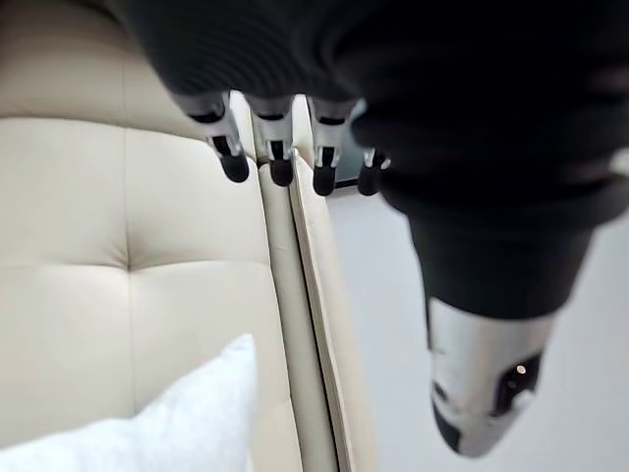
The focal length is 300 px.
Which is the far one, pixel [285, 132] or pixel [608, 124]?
pixel [285, 132]
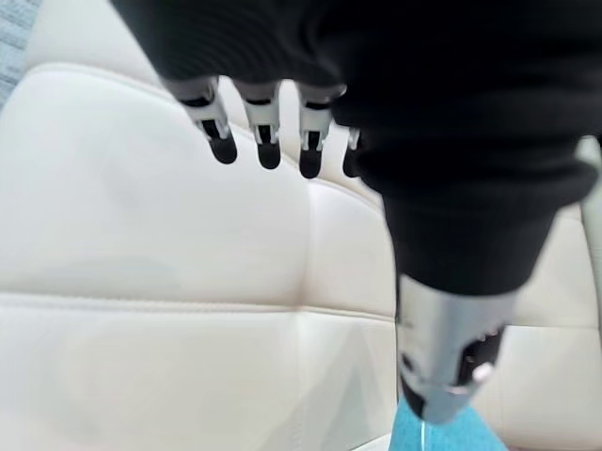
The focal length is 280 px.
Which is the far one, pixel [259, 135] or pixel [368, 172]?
pixel [259, 135]
